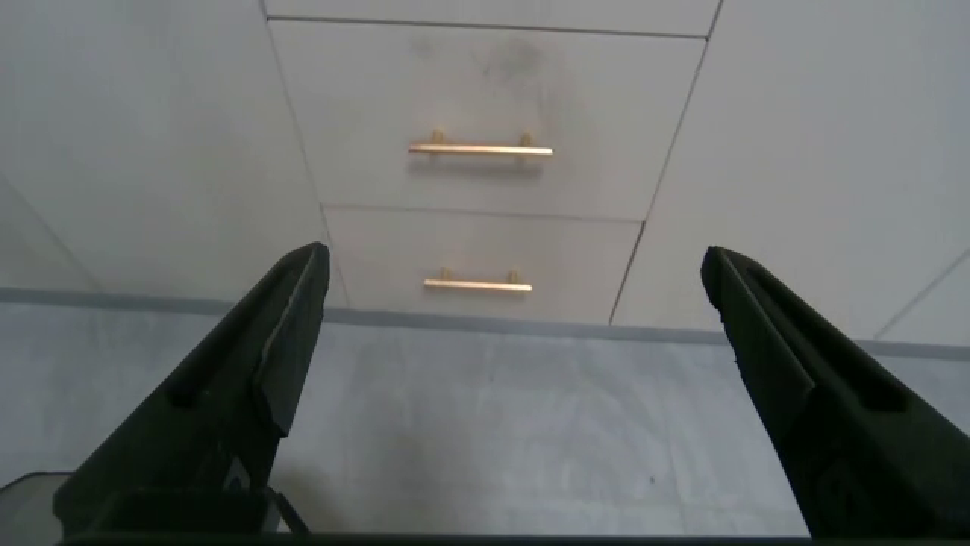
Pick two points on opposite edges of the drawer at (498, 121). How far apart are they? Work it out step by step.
Physical size ≈ 39.3 cm
Edge pixels: (294, 111), (673, 130)
Size in the image = √((673 − 294)² + (130 − 111)²) = 379 px
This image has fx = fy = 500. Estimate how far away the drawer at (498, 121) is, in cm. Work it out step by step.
Distance = focal length × physical size / size in the image = 500 × 39.3 / 379 = 51.8 cm
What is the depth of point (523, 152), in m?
0.52
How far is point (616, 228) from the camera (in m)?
0.62
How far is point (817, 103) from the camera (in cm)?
48.2
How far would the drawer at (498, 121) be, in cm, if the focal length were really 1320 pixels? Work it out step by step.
Distance = focal length × physical size / size in the image = 1320 × 39.3 / 379 = 136.9 cm
